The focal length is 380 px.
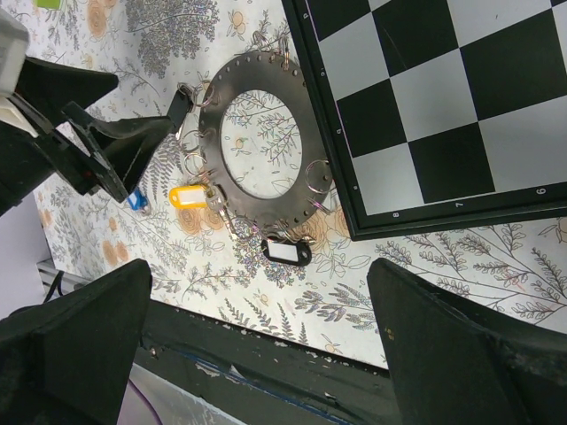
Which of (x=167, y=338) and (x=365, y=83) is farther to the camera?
(x=167, y=338)

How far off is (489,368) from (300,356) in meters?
0.29

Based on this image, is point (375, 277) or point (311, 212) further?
point (311, 212)

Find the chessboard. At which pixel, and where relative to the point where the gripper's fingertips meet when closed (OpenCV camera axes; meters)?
(502, 106), offset (0.109, -0.068, 0.031)

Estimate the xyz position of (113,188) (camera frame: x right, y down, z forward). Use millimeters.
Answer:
(-134, -19, 295)

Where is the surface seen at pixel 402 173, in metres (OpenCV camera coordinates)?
(0.066, -0.021, 0.218)

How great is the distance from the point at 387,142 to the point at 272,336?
221 millimetres

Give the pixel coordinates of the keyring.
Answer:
[211, 142]

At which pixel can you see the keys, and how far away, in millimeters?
(285, 252), 314 millimeters

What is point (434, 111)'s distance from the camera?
0.20 m

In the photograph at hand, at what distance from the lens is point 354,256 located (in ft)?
0.91

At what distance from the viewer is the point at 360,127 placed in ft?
0.74

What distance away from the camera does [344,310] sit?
29.6cm

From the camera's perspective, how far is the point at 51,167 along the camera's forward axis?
26.7cm

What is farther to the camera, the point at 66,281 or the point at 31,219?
the point at 31,219

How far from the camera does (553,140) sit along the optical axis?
172 millimetres

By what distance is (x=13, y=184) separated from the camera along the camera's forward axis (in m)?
0.26

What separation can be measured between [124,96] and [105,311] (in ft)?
1.19

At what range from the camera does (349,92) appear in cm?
22.4

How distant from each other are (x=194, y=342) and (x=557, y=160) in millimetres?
401
